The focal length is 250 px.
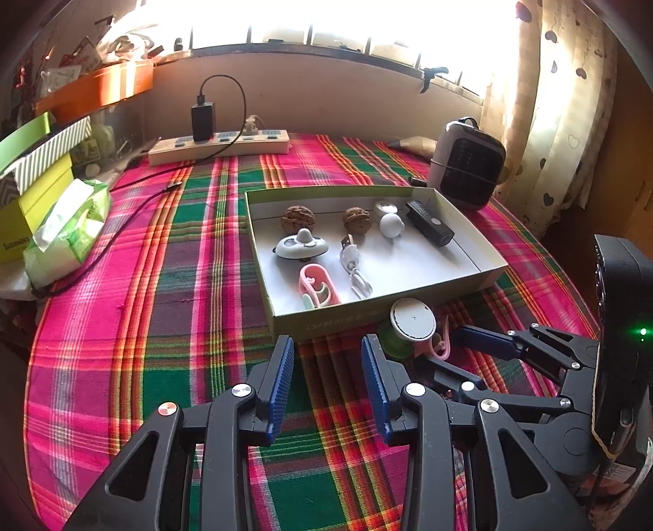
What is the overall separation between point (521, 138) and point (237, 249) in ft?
2.017

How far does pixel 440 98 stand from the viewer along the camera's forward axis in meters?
0.513

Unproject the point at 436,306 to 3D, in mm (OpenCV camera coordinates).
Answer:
(96, 24, 211)

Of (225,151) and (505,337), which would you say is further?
(225,151)

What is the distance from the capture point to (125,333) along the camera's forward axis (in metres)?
0.144

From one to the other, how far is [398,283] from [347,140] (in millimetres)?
425

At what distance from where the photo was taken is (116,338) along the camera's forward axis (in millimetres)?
139

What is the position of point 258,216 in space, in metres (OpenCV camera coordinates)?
(-0.073, -0.065, 0.248)

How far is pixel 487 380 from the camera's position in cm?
16.8

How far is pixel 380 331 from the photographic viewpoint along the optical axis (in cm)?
17.6

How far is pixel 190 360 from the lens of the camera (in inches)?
5.73

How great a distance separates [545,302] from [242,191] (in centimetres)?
42.6

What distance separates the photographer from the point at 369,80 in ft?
1.529

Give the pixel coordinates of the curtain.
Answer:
(543, 122)

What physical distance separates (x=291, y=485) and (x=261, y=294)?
0.429 ft

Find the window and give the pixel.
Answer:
(326,24)

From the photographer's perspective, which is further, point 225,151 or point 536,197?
point 536,197

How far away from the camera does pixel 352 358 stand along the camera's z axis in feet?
0.553

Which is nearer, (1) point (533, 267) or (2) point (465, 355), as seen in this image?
(2) point (465, 355)
